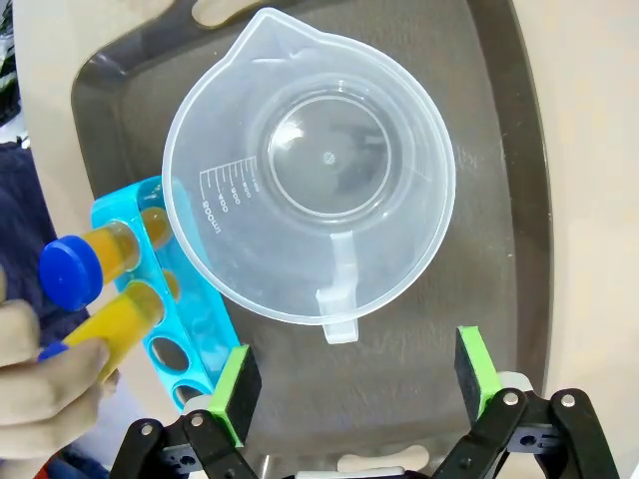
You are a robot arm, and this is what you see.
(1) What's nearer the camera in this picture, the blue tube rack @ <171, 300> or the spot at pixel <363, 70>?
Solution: The spot at pixel <363, 70>.
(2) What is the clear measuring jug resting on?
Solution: A dark tray
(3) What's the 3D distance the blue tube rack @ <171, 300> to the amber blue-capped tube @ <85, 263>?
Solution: 6.7 cm.
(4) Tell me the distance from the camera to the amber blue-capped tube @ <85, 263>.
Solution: 13.5 cm.
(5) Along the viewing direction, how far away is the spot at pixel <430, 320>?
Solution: 24.8 cm.
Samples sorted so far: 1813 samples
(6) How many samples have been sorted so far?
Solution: 1813 samples
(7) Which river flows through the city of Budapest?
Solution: The Danube flows through Budapest.
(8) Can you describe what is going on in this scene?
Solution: A clear plastic measuring jug and a rack rest on a dark tray, with a black two-fingered gripper reaching in from the bottom. At the left, a person's hand is at one of the tubes of yellow-orange contents by the rack.
